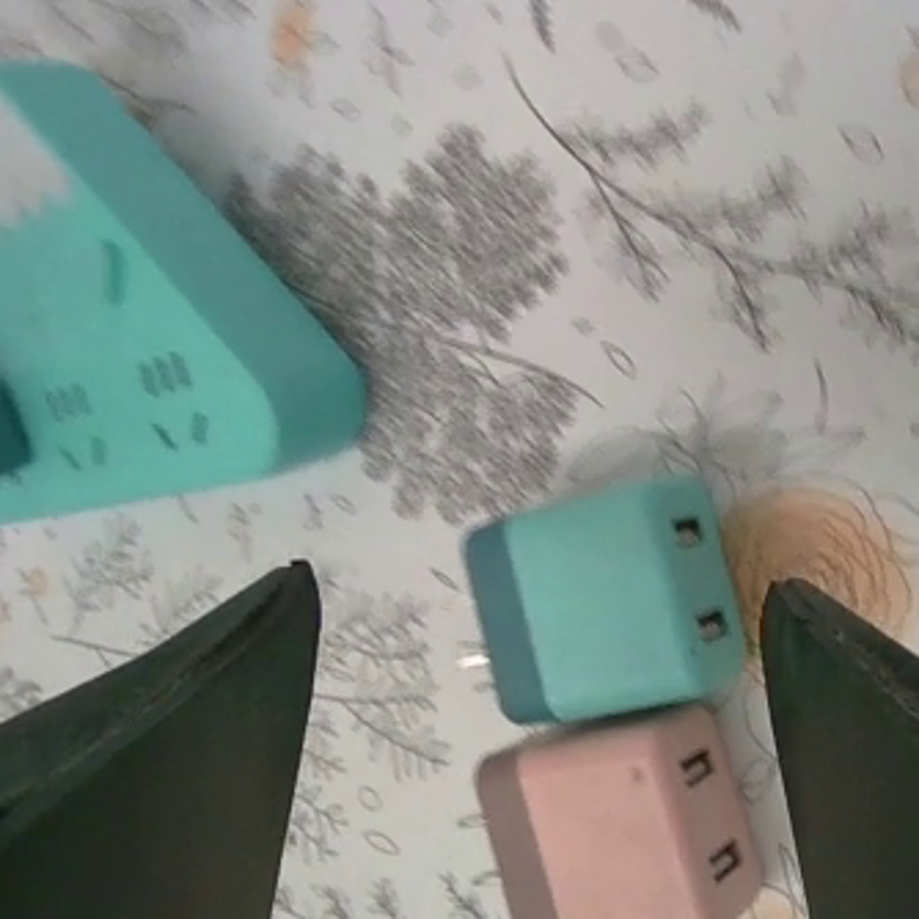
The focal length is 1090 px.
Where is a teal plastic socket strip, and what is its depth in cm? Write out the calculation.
Position in the image: (133, 359)
Endpoints: (7, 64), (86, 508)
Size in pixels = sqrt((86 - 7)^2 + (508 - 64)^2) = 451 px
True size ≈ 11.5 cm
Distance from the camera = focal length * true size / size in pixels = 1090 * 11.5 / 451 = 27.8 cm
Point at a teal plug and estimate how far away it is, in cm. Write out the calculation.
Position in the image: (603, 592)
Endpoints: (486, 633), (728, 578)
Size in pixels = sqrt((728 - 486)^2 + (633 - 578)^2) = 248 px
True size ≈ 4.8 cm
Distance from the camera = focal length * true size / size in pixels = 1090 * 4.8 / 248 = 21.1 cm
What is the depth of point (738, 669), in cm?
20.2
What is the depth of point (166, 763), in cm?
9.1
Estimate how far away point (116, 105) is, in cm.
28.2
